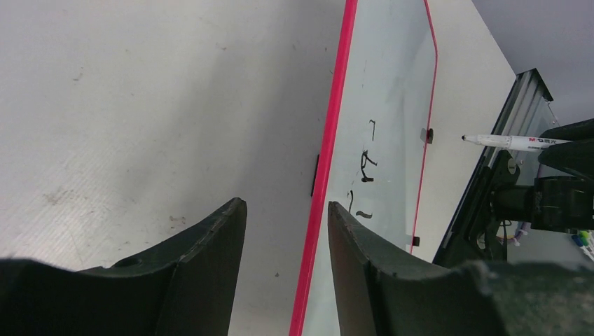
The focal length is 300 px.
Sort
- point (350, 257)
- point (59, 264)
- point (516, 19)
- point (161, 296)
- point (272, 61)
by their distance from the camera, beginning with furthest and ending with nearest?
point (516, 19), point (272, 61), point (59, 264), point (350, 257), point (161, 296)

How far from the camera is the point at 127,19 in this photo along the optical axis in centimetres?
27.8

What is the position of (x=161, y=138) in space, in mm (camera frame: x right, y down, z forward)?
(-129, -32, 291)

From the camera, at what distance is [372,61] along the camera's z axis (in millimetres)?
210

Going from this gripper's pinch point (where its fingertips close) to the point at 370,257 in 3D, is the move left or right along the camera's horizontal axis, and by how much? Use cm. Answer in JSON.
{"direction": "right", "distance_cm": 2.5}

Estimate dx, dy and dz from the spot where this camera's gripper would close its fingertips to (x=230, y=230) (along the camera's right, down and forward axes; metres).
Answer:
(-0.019, 0.005, -0.035)

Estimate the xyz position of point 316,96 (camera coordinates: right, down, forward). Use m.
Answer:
(0.027, -0.094, 0.377)

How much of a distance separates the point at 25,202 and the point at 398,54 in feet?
1.094

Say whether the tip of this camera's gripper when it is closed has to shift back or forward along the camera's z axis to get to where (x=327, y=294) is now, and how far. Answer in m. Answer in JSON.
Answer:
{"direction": "forward", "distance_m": 0.035}

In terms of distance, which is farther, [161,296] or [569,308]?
[161,296]

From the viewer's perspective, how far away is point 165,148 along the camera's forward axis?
0.961 feet

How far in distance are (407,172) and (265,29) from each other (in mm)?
229

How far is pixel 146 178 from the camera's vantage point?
284 millimetres

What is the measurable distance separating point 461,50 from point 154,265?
59.3cm

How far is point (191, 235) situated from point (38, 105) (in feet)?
0.804

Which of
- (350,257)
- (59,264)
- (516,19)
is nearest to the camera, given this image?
(350,257)

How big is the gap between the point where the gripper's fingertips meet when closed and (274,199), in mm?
199

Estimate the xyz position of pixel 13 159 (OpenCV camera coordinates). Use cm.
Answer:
(-22.5, -1.0, 23.9)

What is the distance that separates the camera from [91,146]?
0.866ft

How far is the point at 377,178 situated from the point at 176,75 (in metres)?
0.216

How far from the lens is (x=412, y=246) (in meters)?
0.446

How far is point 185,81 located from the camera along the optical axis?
11.90 inches

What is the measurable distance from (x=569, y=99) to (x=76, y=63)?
0.856 m

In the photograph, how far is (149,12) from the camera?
0.943 ft

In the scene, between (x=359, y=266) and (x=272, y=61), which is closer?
(x=359, y=266)

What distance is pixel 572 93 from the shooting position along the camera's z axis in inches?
24.40

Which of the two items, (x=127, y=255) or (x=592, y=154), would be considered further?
(x=127, y=255)
